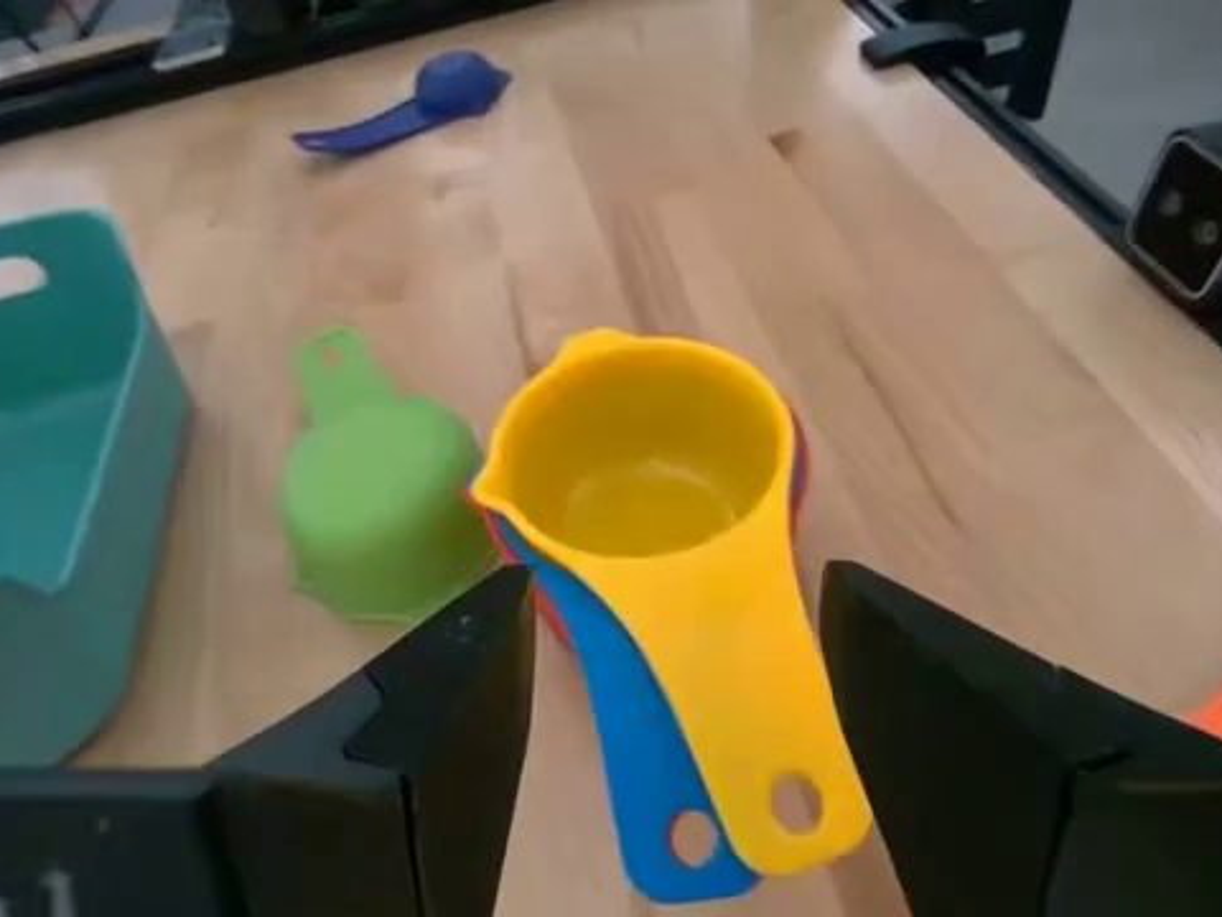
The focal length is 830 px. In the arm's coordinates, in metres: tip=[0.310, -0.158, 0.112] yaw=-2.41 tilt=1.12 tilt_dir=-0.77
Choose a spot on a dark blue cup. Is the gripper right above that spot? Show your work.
Dark blue cup: at (627, 762)
Spot straight below the gripper: (694, 814)
Offset right in the image: about -0.013 m
Offset up in the image: about 0.010 m
Image right, in the arm's axes = (cos(yaw), sin(yaw)) = (cos(-2.41), sin(-2.41)) = (-0.744, -0.668)
Image up, in the arm's axes = (-sin(yaw), cos(yaw)) = (0.668, -0.744)
Move = offset right * image right + offset up * image up = -0.013 * (-0.744, -0.668) + 0.010 * (0.668, -0.744) = (0.016, 0.001) m
New position = tip + move = (0.310, -0.158) + (0.016, 0.001) = (0.326, -0.157) m
Length of the move = sqrt(0.016^2 + 0.001^2) = 0.016 m
Lined up (within 0.02 m)? 0.016 < 0.02, so yes
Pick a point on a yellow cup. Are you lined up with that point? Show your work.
Yellow cup: at (650, 497)
Spot straight below the gripper: (694, 814)
Offset right in the image: about -0.006 m
Offset up in the image: about 0.097 m
Image right, in the arm's axes = (cos(yaw), sin(yaw)) = (cos(-2.41), sin(-2.41)) = (-0.744, -0.668)
Image up, in the arm's axes = (-sin(yaw), cos(yaw)) = (0.668, -0.744)
Move = offset right * image right + offset up * image up = -0.006 * (-0.744, -0.668) + 0.097 * (0.668, -0.744) = (0.069, -0.068) m
New position = tip + move = (0.310, -0.158) + (0.069, -0.068) = (0.379, -0.226) m
Length of the move = sqrt(0.069^2 + (-0.068)^2) = 0.097 m
Lined up (within 0.02 m)? 0.097 >= 0.02, so no
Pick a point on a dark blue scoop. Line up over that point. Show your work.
Dark blue scoop: at (456, 87)
Spot straight below the gripper: (694, 814)
Offset right in the image: about -0.103 m
Offset up in the image: about 0.421 m
Image right, in the arm's axes = (cos(yaw), sin(yaw)) = (cos(-2.41), sin(-2.41)) = (-0.744, -0.668)
Image up, in the arm's axes = (-sin(yaw), cos(yaw)) = (0.668, -0.744)
Move = offset right * image right + offset up * image up = -0.103 * (-0.744, -0.668) + 0.421 * (0.668, -0.744) = (0.358, -0.244) m
New position = tip + move = (0.310, -0.158) + (0.358, -0.244) = (0.668, -0.402) m
Length of the move = sqrt(0.358^2 + (-0.244)^2) = 0.433 m
Lined up before moving (within 0.02 m)? 0.433 >= 0.02, so no
